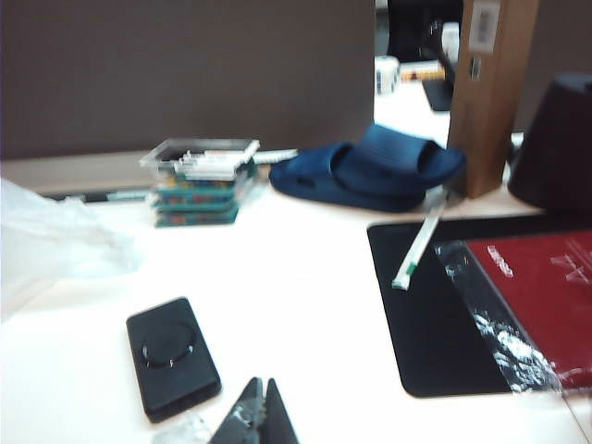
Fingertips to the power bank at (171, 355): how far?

It measures 13.9 inches.

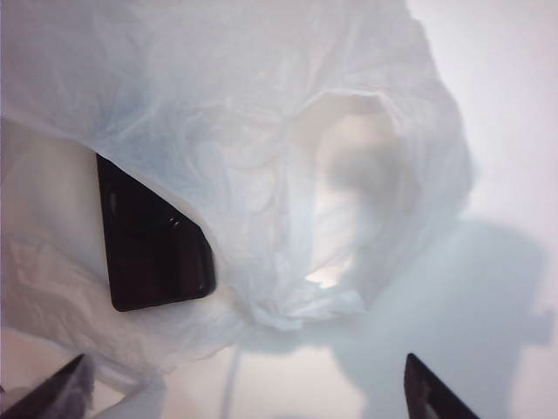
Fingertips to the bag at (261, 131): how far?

It measures 7.4 inches.

